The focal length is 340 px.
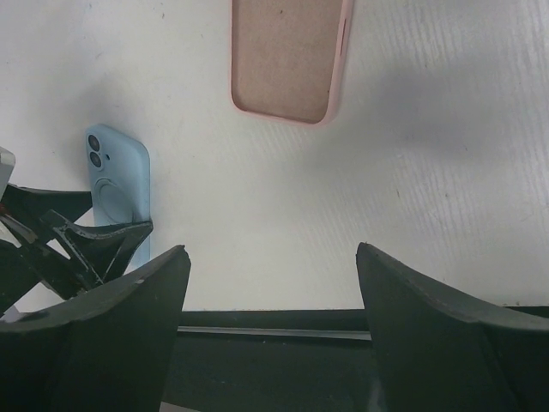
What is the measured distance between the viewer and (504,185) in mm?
183

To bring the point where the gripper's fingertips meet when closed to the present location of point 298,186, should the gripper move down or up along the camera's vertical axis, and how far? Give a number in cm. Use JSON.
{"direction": "up", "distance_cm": 3.5}

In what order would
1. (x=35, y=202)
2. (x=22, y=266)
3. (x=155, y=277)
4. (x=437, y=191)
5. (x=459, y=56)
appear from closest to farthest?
(x=155, y=277) → (x=459, y=56) → (x=437, y=191) → (x=22, y=266) → (x=35, y=202)

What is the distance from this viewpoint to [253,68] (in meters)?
0.22

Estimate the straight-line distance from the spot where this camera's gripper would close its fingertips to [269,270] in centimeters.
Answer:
15.0

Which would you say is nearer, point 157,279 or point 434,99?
point 157,279

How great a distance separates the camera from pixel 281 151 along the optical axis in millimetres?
240

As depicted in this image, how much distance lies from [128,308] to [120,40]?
257mm

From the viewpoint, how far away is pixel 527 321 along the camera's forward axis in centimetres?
6.5

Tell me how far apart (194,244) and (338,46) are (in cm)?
22.1

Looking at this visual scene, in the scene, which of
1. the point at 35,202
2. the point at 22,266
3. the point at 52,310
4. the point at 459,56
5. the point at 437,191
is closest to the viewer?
the point at 52,310

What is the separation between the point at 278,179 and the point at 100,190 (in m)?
0.21

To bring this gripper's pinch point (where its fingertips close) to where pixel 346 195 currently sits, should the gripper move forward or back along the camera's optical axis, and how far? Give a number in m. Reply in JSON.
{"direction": "forward", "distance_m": 0.081}

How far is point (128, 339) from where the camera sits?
3.45 inches

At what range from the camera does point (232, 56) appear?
22.3 centimetres

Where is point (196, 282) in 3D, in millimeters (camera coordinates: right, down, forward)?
(-84, 76, 354)

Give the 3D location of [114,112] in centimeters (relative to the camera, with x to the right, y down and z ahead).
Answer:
(-14.8, -9.0, 30.5)

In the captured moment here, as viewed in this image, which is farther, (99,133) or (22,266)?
(99,133)

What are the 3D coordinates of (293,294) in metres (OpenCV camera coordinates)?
(0.016, 0.074, 0.293)

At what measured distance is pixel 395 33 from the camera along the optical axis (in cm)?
17.7

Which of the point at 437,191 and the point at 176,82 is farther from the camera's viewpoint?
the point at 176,82

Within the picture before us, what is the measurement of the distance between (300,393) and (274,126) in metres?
0.27

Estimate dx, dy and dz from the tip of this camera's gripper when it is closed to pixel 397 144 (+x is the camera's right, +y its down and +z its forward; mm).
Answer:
(75, -57, 51)

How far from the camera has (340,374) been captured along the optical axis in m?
0.30

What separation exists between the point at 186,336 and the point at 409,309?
368 mm

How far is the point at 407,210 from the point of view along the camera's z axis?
0.21 m

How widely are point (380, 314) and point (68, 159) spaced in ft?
1.25
